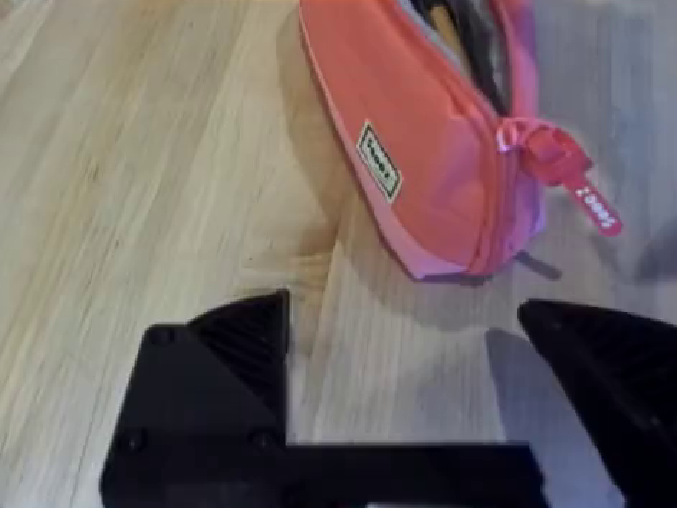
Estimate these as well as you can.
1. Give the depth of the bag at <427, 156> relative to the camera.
8.5 inches
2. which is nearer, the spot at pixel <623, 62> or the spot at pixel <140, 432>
The spot at pixel <140, 432>
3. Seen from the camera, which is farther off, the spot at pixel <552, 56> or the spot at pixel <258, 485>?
The spot at pixel <552, 56>
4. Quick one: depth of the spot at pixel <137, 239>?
11.0 inches
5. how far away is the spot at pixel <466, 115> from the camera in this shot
8.3 inches
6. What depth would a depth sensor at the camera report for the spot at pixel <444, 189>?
8.5 inches
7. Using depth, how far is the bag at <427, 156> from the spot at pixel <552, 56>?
6.3 inches
